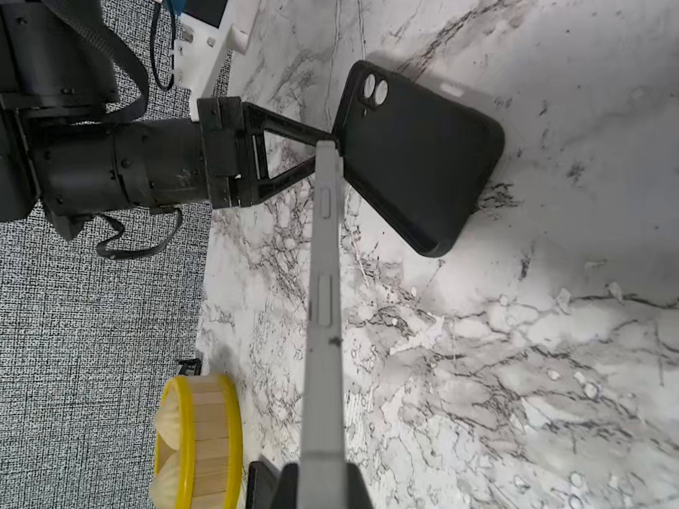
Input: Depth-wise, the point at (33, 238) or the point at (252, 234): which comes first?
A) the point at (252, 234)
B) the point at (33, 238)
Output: A
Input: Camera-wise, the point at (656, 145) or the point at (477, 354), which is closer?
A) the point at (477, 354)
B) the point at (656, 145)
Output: B
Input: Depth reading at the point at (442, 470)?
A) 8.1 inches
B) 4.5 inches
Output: A
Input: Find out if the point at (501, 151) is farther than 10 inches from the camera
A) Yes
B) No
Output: B
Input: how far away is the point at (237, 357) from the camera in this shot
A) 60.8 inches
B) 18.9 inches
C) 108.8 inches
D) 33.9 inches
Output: B
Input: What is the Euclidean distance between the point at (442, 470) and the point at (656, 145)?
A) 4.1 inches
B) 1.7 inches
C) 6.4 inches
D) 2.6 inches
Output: C
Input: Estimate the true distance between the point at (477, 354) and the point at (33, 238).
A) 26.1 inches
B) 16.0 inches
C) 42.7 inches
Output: A
